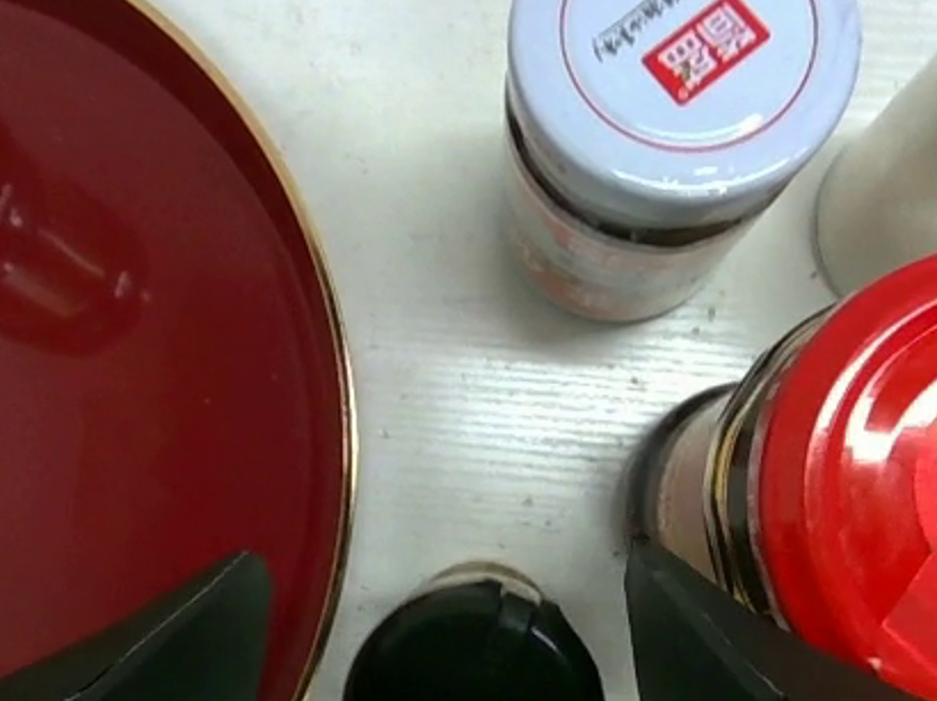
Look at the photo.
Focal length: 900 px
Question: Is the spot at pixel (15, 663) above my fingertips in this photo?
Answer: No.

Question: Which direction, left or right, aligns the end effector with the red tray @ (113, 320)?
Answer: The answer is left.

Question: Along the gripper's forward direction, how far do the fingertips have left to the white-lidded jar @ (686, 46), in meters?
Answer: 0.071 meters ahead.

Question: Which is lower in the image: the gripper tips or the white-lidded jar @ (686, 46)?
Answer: The gripper tips are lower in the image.

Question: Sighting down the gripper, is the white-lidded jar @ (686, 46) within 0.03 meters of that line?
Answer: No

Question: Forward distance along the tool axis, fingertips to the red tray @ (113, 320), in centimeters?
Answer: About 10.5 centimeters.

